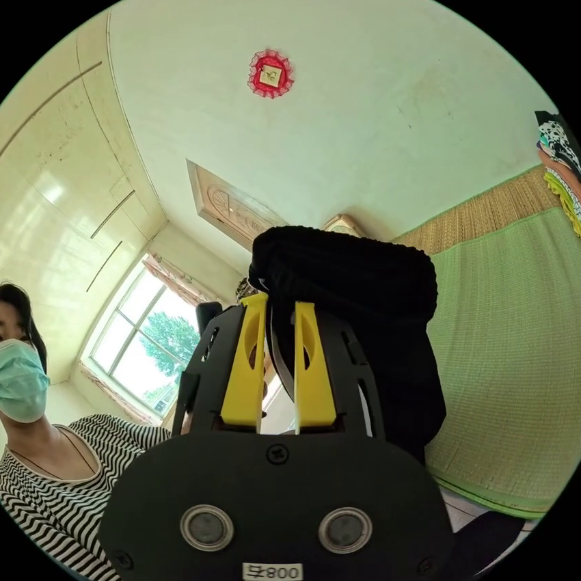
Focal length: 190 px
depth from camera for pixel x=141, y=338
Use metres. Return JSON.
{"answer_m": 2.88}
What depth does the camera see pixel x=171, y=217 at, in metres? Return JSON.
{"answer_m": 2.86}
Please report the distance between the lens and pixel x=115, y=361. Use metres. Return JSON.
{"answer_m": 2.61}
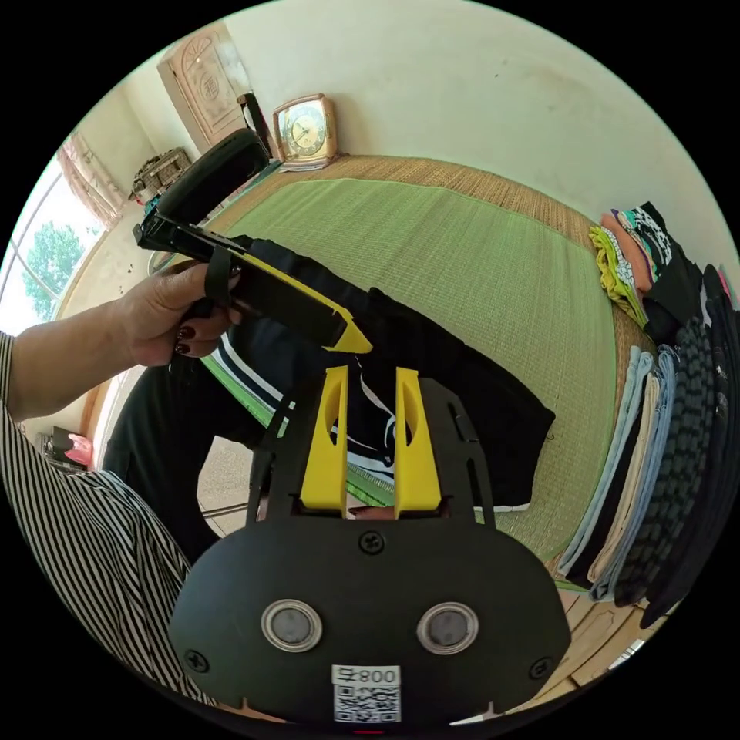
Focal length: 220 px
depth from camera for pixel x=464, y=214
Use metres. Return JSON.
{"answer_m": 0.39}
What depth does the camera see pixel x=298, y=372 at, in metres? Return JSON.
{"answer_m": 0.29}
Please report the distance between the lens and pixel x=230, y=524. Use metres. Return JSON.
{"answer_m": 0.74}
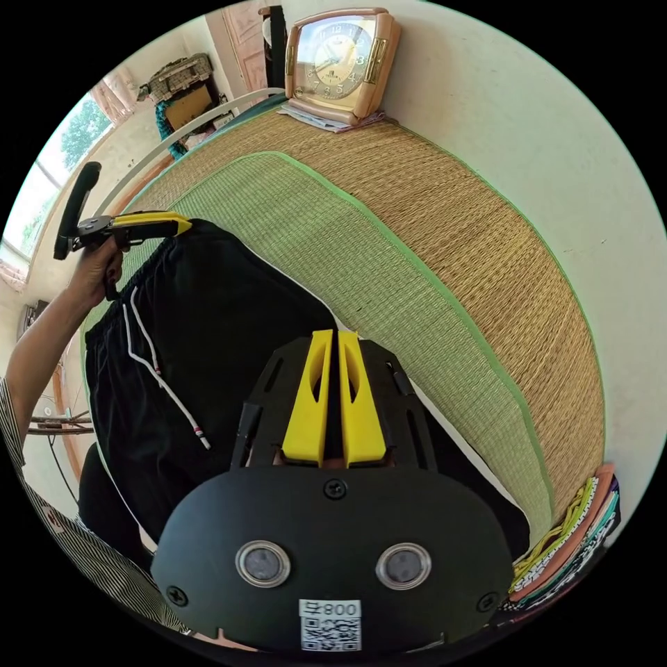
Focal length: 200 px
depth from camera for pixel x=454, y=317
Use metres. Return JSON.
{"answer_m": 0.20}
What depth does the camera see pixel x=244, y=386 at, in metres? Return JSON.
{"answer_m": 0.19}
Please report the distance between the lens and pixel x=361, y=311. Use metres. Return JSON.
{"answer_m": 0.21}
